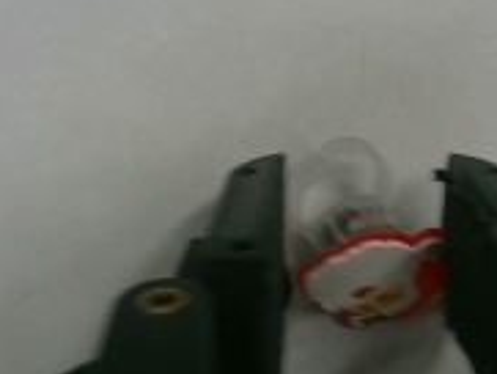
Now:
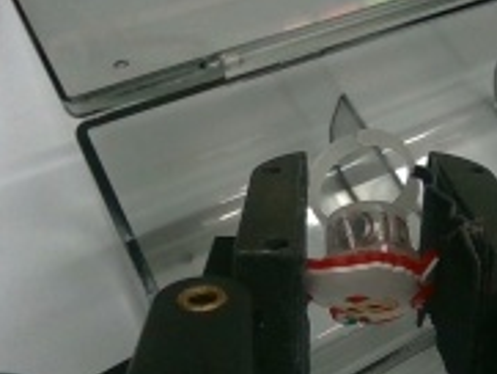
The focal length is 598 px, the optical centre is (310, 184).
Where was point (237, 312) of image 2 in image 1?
on the gripper
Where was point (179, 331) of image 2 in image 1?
on the gripper
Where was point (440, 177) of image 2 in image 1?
on the gripper
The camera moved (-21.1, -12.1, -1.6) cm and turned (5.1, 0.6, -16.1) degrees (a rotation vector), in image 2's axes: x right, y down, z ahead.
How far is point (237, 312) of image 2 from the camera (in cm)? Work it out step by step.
Same point in image 1: it moves with the camera, so can't triangulate
Depth ≈ 6.9 cm
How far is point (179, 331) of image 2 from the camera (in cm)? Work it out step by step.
Same point in image 1: it moves with the camera, so can't triangulate
Depth ≈ 6.5 cm
